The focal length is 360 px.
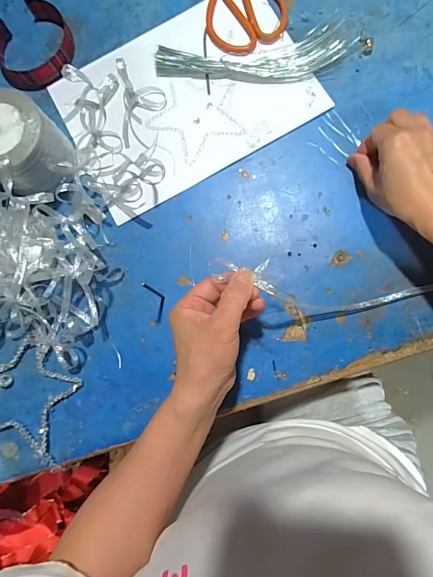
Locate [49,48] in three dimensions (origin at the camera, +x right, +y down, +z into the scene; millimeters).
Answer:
(-210, -304, 477)

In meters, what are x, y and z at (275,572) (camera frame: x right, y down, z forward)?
(0.033, 0.157, 0.193)

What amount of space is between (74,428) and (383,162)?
1.429ft

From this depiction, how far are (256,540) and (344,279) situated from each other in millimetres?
280

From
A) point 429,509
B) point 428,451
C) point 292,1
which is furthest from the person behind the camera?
point 428,451

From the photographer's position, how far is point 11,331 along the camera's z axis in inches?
17.26

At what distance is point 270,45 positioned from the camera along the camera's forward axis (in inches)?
17.51

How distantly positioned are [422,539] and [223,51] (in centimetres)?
51.6

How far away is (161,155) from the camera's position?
1.462 feet

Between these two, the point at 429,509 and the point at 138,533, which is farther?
the point at 138,533

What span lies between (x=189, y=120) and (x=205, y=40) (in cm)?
10.4

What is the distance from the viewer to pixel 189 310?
32.9 cm

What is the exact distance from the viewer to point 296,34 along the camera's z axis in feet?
1.45

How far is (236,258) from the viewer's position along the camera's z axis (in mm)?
424

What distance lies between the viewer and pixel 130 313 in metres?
0.43

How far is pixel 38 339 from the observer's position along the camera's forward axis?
0.43 meters

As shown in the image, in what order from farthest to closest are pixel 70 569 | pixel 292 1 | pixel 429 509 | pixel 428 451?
pixel 428 451 → pixel 292 1 → pixel 70 569 → pixel 429 509

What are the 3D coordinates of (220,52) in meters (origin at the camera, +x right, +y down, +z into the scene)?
(0.006, -0.290, 0.450)

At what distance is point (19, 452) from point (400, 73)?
0.63m

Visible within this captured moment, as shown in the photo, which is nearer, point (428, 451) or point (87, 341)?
point (87, 341)

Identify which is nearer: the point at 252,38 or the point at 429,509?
the point at 429,509

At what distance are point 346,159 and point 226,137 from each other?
0.478ft

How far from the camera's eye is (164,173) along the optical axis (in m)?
0.44
